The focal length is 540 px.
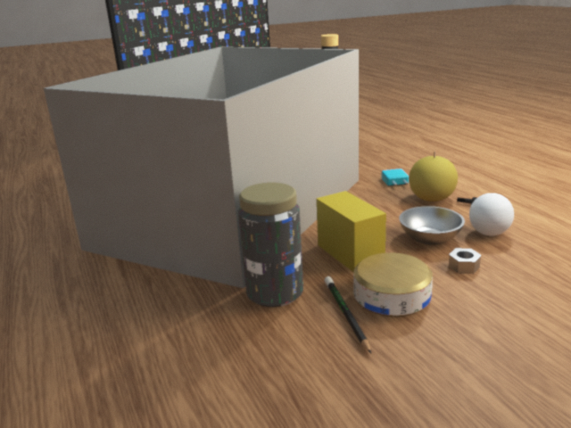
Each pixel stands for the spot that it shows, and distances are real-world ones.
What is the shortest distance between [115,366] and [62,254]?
10.86 inches

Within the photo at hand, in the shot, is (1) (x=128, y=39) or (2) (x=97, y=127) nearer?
(2) (x=97, y=127)

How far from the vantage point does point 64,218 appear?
2.810ft

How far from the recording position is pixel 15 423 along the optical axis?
1.513 ft

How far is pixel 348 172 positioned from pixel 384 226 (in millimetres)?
255

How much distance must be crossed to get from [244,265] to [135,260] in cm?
19.1

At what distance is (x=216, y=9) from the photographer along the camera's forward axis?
121.4 cm

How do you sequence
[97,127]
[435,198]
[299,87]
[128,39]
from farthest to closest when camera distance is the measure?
1. [128,39]
2. [435,198]
3. [299,87]
4. [97,127]

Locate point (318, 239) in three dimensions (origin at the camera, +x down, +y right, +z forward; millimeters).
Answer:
(34, 45, 717)

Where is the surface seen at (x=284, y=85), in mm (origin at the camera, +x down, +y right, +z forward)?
(-155, -1, 651)

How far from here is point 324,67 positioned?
29.32 inches

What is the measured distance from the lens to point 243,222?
0.56 meters

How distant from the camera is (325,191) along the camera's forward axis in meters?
0.81

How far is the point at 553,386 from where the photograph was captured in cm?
45.8

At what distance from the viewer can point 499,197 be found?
2.288 ft

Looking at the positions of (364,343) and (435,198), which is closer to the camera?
(364,343)

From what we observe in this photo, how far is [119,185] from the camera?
666 mm

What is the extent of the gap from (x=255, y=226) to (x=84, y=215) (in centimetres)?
28.7

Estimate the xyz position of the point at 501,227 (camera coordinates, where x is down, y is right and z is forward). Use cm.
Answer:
(1.8, 28.1, 69.3)

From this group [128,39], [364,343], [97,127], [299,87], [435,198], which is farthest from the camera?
[128,39]

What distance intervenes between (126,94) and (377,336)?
37.5cm

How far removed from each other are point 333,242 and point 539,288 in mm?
245

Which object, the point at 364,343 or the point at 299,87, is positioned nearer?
the point at 364,343
